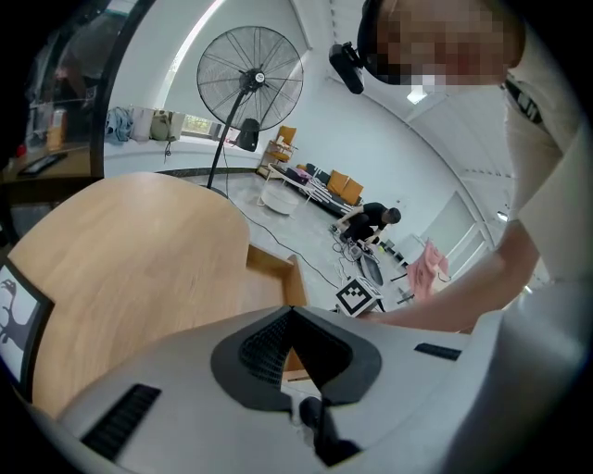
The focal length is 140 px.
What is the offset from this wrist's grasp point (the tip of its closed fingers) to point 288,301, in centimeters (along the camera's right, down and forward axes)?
(-2.6, 15.2, 32.1)

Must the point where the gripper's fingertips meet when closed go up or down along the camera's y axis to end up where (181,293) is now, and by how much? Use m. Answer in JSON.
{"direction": "down", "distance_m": 0.032}

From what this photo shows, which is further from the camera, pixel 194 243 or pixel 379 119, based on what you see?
pixel 379 119

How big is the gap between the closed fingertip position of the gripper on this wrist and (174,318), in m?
0.186

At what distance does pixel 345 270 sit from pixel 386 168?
2737 mm

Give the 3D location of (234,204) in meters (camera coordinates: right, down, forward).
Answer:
(-0.591, -0.341, 1.315)

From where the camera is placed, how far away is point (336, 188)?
2.961 meters

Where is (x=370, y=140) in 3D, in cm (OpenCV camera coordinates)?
(165.4, -214.3, 246.7)

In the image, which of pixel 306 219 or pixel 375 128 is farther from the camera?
pixel 375 128

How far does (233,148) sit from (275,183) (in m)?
1.082

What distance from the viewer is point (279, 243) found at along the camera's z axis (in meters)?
1.192

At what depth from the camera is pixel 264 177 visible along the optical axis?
2.498m

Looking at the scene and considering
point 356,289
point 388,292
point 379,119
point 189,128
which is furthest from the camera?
point 379,119

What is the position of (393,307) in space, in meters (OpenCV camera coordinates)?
(1.296, 0.914, 1.499)

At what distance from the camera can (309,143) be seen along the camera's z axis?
2.770 meters

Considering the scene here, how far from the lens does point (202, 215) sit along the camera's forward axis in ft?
1.062

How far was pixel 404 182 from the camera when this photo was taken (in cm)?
261.8

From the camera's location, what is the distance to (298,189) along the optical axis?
287.0 centimetres

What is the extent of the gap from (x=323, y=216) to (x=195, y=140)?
220.0 centimetres

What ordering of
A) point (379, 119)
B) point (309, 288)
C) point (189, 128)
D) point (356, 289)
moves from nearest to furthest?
point (356, 289) → point (309, 288) → point (189, 128) → point (379, 119)

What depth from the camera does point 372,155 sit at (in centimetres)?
259.3

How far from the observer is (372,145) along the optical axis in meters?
2.503

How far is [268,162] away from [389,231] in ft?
10.669

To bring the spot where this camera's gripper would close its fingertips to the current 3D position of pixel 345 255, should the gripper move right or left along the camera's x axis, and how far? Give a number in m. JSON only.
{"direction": "right", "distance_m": 0.618}

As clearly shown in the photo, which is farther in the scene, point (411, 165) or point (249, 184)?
point (411, 165)

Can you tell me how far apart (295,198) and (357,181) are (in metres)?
2.052

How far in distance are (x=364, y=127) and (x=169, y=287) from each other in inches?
147.58
